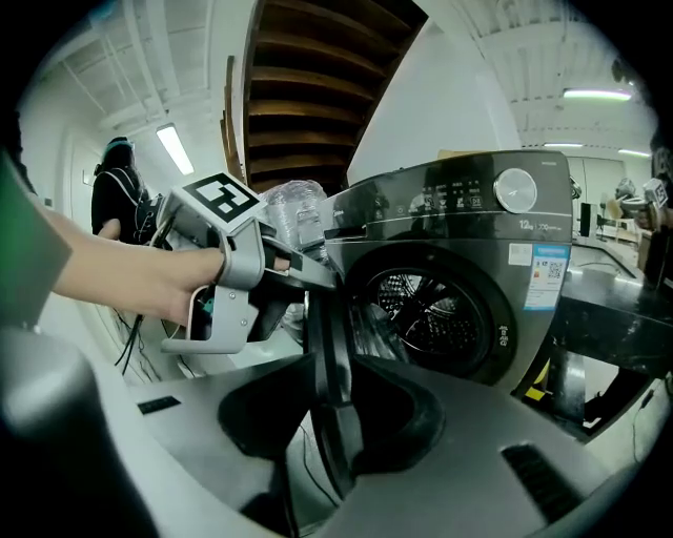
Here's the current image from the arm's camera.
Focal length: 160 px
**Question:** From the camera's point of view, is the point at (296, 324) more than 80 centimeters away? Return a boolean.
**Answer:** true

**Question:** nearer the camera? the point at (212, 293) or the point at (297, 216)
**Answer:** the point at (212, 293)

**Question:** Could you estimate how far the point at (277, 222) is from the camera? Measure in cm.
**Answer:** 86.3 centimeters

